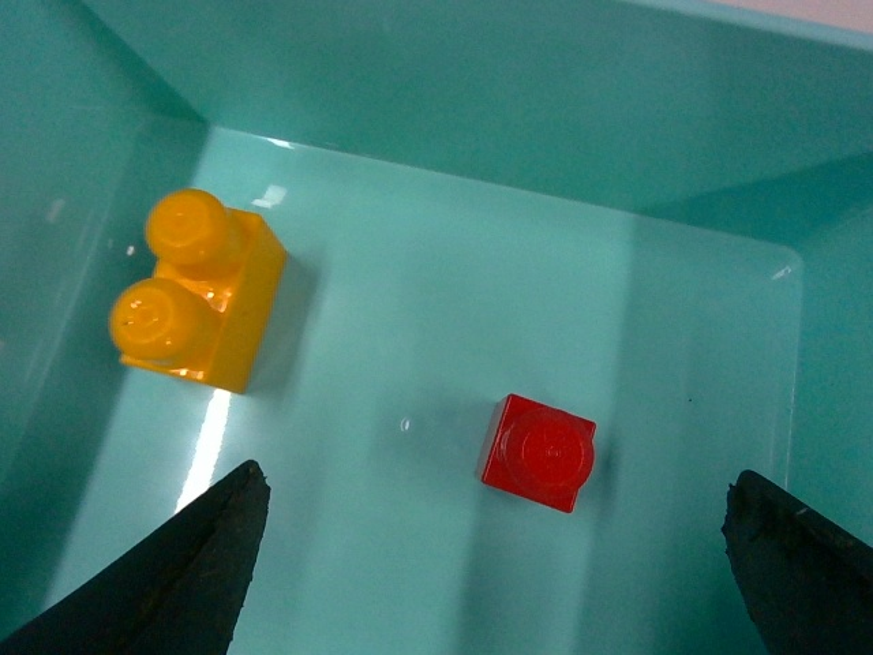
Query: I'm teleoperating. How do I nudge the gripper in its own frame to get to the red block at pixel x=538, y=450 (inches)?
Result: 0.7 right, 1.6 down, 2.0 forward
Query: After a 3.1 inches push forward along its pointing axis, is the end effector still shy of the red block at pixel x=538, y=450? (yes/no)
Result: No
